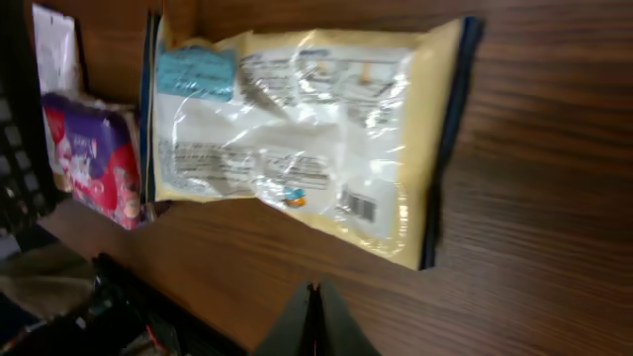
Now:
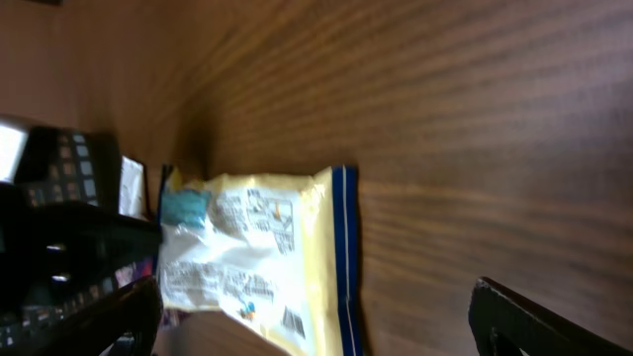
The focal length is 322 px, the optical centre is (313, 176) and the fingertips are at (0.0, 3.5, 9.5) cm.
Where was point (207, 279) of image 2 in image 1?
[232, 163]
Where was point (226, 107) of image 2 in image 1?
out of view
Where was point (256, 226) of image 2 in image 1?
[309, 99]
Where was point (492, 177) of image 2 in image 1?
out of view
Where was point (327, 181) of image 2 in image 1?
[449, 37]
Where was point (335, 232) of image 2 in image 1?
[448, 103]
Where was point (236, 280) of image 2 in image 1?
[281, 163]
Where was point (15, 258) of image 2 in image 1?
out of view
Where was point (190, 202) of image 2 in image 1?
[207, 63]
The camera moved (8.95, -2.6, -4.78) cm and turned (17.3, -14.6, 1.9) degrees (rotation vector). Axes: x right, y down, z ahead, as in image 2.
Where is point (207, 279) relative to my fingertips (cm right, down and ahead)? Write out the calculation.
Same point in image 1: (232, 163)
Lens distortion: small
Corrected for the turn = (232, 163) rotated by (-17.3, 14.6, -1.9) degrees = (316, 263)
Parallax in x = 316 - 207 = 109 px
Pixels from centre = 316 - 313 = 3 px
Depth = (focal length * move right - pixels from centre * move ahead) / parallax = (322 * 8.95 - 3 * (-4.78)) / 109 = (2881.9 - (-14.34)) / 109 = 2896.24 / 109 = 26.6 cm
Right of the camera = (x - centre x) * depth / focal length = (207 - 313) * 26.6 / 322 = -8.8 cm
Down from the camera = (y - centre y) * depth / focal length = (279 - 176) * 26.6 / 322 = 8.5 cm
From the fingertips = (right, down, depth) - fingertips = (-8.8, 8.5, 26.6) - (0.0, 3.5, 9.5) = (-8.8, 5.0, 17.1) cm
Between the fingers? no
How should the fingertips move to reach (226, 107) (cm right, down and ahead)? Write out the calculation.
Same point in image 1: out of view, so can't triangulate
Depth ≈ 27.6 cm
Right of the camera = (x - centre x) * depth / focal length = (226 - 313) * 27.6 / 322 = -7.5 cm
Down from the camera = (y - centre y) * depth / focal length = (107 - 176) * 27.6 / 322 = -5.9 cm
From the fingertips = (right, down, depth) - fingertips = (-7.5, -5.9, 27.6) - (0.0, 3.5, 9.5) = (-7.5, -9.4, 18.1) cm
Between the fingers? no
